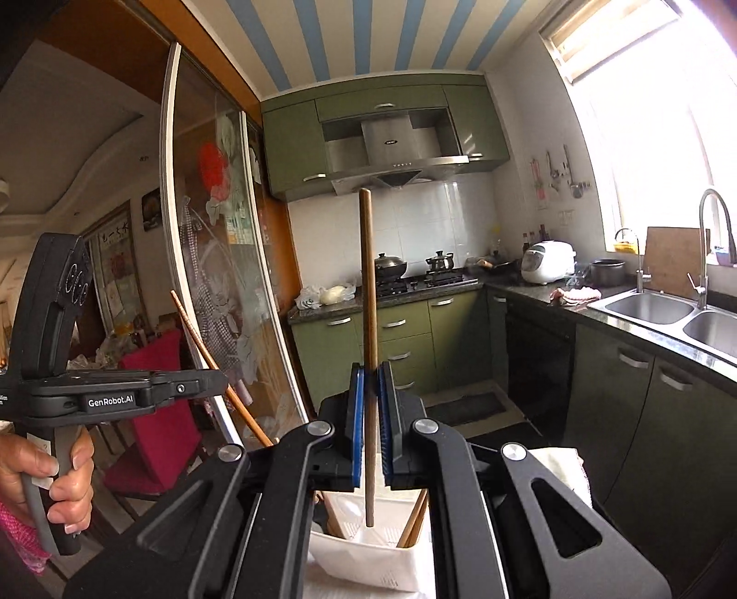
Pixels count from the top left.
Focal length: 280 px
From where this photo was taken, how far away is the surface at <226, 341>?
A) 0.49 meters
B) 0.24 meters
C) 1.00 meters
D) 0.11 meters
C)
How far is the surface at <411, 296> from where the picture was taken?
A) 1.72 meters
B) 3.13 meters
A)
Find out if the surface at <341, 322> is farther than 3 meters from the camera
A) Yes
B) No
B)
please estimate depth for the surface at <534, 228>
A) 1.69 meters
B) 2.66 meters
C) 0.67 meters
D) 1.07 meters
A)
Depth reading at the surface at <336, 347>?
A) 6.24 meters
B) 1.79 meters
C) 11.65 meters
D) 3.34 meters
B)
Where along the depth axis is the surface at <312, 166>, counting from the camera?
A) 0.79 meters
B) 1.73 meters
B)
